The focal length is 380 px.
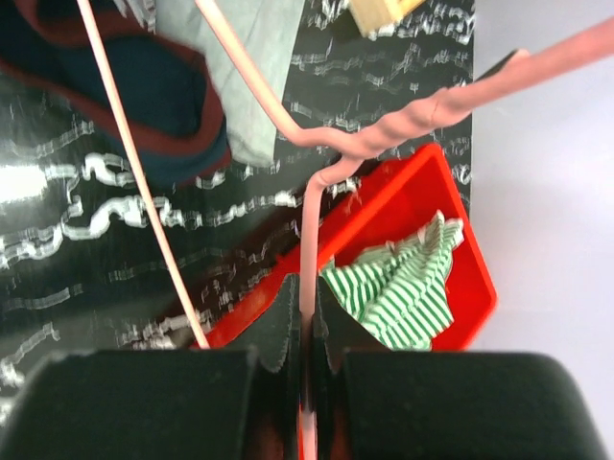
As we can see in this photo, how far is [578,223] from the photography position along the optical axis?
0.488 metres

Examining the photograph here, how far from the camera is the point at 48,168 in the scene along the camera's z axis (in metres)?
0.297

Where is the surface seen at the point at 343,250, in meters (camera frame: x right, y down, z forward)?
(0.042, 0.021, 0.473)

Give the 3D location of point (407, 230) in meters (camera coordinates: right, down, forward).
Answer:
(0.135, -0.005, 0.528)

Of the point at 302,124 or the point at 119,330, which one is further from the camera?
the point at 302,124

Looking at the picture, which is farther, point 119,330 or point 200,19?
point 119,330

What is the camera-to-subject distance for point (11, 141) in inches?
11.10

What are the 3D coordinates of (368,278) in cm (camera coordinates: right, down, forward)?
(6.1, 4.6, 39.5)

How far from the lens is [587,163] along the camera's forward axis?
0.465 meters

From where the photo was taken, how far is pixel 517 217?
554 mm

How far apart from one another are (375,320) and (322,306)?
0.923ft

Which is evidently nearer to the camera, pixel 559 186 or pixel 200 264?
pixel 200 264

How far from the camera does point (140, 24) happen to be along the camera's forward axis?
0.869 ft

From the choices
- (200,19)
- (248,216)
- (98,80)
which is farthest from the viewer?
(248,216)

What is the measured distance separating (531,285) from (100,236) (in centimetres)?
56.8

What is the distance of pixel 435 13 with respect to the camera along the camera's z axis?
50.4 cm

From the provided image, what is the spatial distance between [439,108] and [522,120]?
1.740ft

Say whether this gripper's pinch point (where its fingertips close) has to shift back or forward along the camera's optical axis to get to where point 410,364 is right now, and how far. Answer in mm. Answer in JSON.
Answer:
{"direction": "back", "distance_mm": 116}

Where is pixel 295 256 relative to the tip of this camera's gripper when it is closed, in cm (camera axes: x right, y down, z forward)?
(-1.4, 0.5, 26.5)

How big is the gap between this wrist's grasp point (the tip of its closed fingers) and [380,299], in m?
0.243

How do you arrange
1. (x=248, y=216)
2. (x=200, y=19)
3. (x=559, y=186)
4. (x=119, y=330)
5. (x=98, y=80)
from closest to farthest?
(x=98, y=80) < (x=200, y=19) < (x=119, y=330) < (x=248, y=216) < (x=559, y=186)

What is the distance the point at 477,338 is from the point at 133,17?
664mm

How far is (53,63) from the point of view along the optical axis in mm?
263

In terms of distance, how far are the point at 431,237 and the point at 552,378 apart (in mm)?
441

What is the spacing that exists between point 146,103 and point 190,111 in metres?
0.037

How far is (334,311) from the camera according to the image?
0.102 metres

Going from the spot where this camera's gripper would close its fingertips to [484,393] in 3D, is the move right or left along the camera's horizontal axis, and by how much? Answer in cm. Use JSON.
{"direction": "right", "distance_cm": 1.6}
